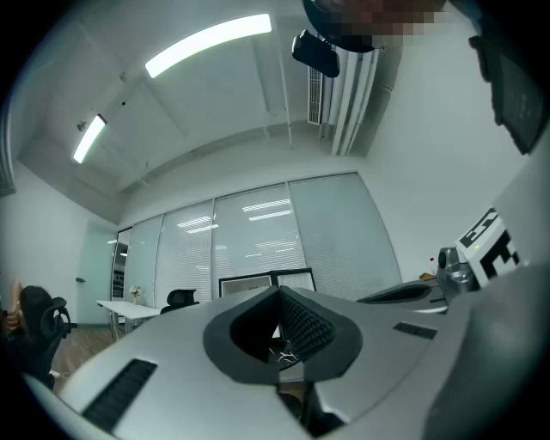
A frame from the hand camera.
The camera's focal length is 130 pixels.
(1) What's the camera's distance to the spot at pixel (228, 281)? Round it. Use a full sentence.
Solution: From where the picture was taken, the spot at pixel (228, 281) is about 34 in away.
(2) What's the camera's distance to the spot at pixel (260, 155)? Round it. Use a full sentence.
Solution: From where the picture was taken, the spot at pixel (260, 155) is about 79 in away.
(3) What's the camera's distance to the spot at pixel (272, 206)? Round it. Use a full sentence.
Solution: From where the picture was taken, the spot at pixel (272, 206) is about 64 in away.
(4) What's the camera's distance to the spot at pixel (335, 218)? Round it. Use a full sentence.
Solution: From where the picture was taken, the spot at pixel (335, 218) is about 57 in away.
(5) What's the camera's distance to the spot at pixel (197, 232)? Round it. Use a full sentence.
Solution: From where the picture was taken, the spot at pixel (197, 232) is about 64 in away.
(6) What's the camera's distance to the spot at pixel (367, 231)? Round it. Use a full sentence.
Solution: From where the picture was taken, the spot at pixel (367, 231) is about 52 in away.
